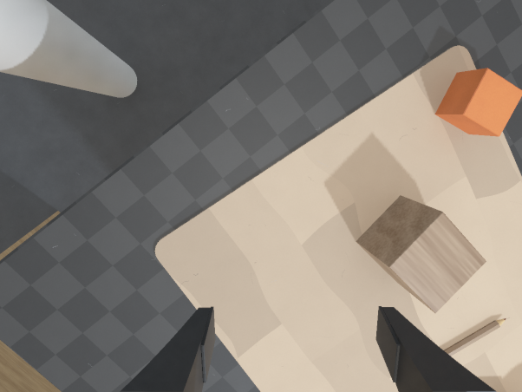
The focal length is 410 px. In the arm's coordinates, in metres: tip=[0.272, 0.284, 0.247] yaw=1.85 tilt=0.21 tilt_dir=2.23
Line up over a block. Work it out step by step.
Block: pixel (421, 252)
Where the gripper would land: (244, 222)
Error right in the image ≈ 0.117 m
Error up in the image ≈ -0.012 m
Image right, in the arm's axes = (cos(yaw), sin(yaw)) = (cos(1.85), sin(1.85)) = (-0.276, 0.961)
Image up, in the arm's axes = (-sin(yaw), cos(yaw)) = (-0.961, -0.276)
Move = error right · image right + error up · image up = 0.117 · (-0.276, 0.961) + (-0.012) · (-0.961, -0.276) = (-0.021, 0.116) m
Goal = tip + move = (0.272, 0.284) + (-0.021, 0.116) = (0.251, 0.400) m
Distance to move = √((-0.021)² + 0.116²) = 0.118 m
Lined up before moving (within 0.02 m)? 0.118 ≥ 0.02, so no
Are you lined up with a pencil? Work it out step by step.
Pencil: pixel (474, 337)
Where the gripper would land: (244, 222)
Error right in the image ≈ 0.212 m
Error up in the image ≈ -0.120 m
Image right, in the arm's axes = (cos(yaw), sin(yaw)) = (cos(1.85), sin(1.85)) = (-0.276, 0.961)
Image up, in the arm's axes = (-sin(yaw), cos(yaw)) = (-0.961, -0.276)
Move = error right · image right + error up · image up = 0.212 · (-0.276, 0.961) + (-0.120) · (-0.961, -0.276) = (0.057, 0.237) m
Goal = tip + move = (0.272, 0.284) + (0.057, 0.237) = (0.329, 0.521) m
Distance to move = √(0.057² + 0.237²) = 0.244 m
Lined up (within 0.02 m)? 0.244 ≥ 0.02, so no
